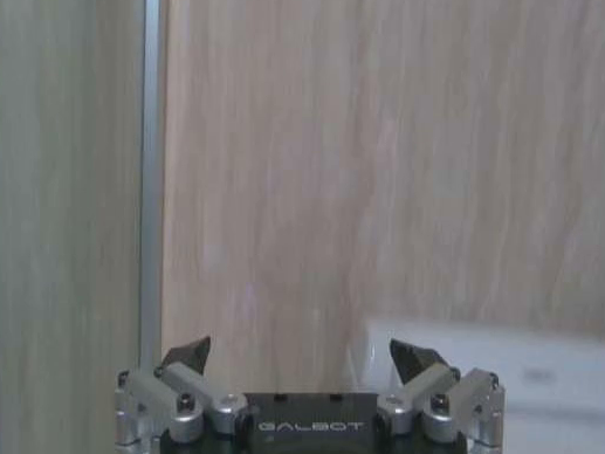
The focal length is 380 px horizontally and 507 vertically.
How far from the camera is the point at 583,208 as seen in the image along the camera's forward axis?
2.402 feet

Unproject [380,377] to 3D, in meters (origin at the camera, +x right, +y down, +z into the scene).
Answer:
(0.110, 0.159, 0.533)

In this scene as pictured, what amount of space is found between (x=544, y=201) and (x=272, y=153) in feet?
1.714

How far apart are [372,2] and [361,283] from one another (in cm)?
39.3

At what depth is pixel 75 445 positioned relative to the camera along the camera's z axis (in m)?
0.643

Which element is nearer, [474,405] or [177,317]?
[474,405]

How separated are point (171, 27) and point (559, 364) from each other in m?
0.748

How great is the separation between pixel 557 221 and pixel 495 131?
0.179 meters

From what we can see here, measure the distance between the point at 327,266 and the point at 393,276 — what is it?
13.0cm

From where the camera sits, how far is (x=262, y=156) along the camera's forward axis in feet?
2.339

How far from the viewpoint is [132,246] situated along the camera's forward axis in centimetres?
67.3

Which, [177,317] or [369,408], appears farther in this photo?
[177,317]

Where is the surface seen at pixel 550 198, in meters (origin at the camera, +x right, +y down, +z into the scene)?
(0.470, -0.040, 0.729)

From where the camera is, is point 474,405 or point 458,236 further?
point 458,236

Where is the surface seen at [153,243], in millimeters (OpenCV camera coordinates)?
(-280, 24, 695)

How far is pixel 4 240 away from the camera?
69.1cm

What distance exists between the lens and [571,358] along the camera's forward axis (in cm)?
55.0

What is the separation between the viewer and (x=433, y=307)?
0.741 meters

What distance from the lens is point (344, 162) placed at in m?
0.714

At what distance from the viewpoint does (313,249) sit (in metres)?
0.725

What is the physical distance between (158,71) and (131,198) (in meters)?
0.178
